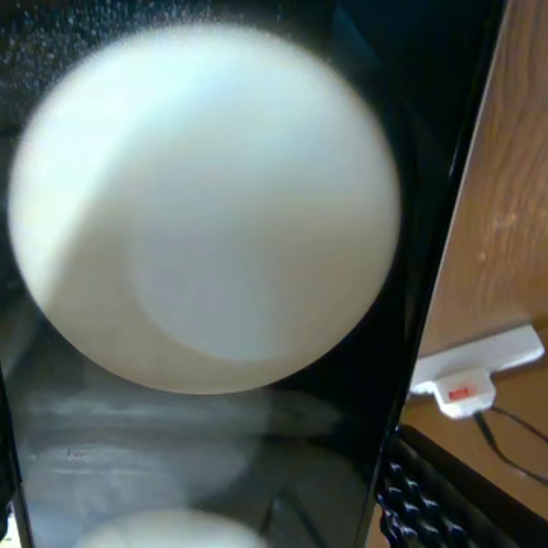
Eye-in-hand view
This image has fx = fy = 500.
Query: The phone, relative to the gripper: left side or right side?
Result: right
